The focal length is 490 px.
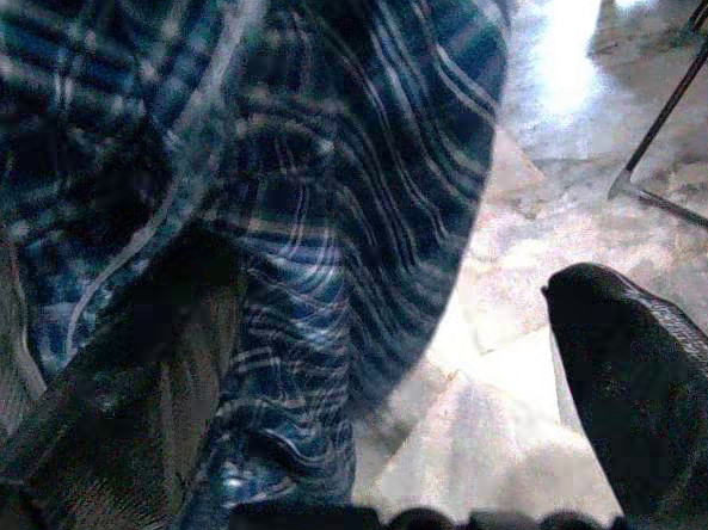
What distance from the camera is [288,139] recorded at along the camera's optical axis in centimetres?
9.1

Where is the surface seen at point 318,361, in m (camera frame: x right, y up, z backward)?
(-0.009, -0.024, -0.122)

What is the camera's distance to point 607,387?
0.079 meters

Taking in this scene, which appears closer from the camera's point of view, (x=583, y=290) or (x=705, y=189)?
(x=583, y=290)

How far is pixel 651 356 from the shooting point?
7.0cm

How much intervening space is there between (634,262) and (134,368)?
1.030 meters

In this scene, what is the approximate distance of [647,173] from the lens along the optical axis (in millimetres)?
1057

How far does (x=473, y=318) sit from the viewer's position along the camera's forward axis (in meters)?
0.847

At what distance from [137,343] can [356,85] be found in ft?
0.210

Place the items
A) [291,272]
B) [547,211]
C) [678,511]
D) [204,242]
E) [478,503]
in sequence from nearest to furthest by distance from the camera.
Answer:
[678,511], [204,242], [291,272], [478,503], [547,211]

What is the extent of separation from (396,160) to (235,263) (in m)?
0.047

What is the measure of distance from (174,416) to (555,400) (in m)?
0.813

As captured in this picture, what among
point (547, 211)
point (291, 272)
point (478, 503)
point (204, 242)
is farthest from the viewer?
point (547, 211)

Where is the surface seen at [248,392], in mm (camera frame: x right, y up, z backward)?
(-27, -32, -125)

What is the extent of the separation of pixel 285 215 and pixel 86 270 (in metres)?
0.038

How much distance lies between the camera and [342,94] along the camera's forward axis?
0.320ft

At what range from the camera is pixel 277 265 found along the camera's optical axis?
10.5cm

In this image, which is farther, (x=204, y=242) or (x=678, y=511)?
(x=204, y=242)

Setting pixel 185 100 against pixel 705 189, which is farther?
pixel 705 189

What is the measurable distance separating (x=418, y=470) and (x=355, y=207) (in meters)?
0.680

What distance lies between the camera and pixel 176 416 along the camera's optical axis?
0.067m

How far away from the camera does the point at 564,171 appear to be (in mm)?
1048

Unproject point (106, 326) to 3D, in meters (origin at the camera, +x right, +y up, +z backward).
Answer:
(-0.034, -0.008, -0.067)
